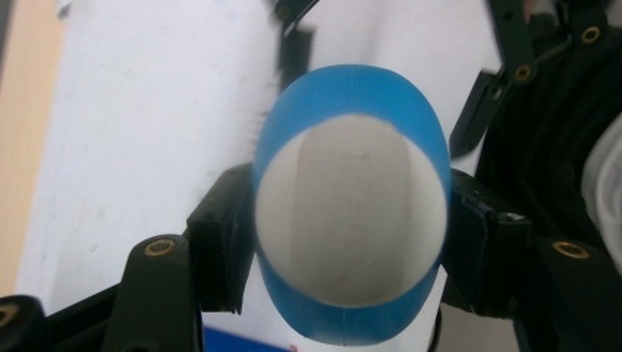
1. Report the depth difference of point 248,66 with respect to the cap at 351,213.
Around 29.2 cm deeper.
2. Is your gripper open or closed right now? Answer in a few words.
Closed around an object
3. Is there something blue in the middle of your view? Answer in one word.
Yes
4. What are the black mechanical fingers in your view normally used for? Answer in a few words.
Gripping and holding objects
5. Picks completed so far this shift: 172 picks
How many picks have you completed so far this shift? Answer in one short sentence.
I have completed 172 picks so far this shift.
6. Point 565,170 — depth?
It's about 42.5 cm away.
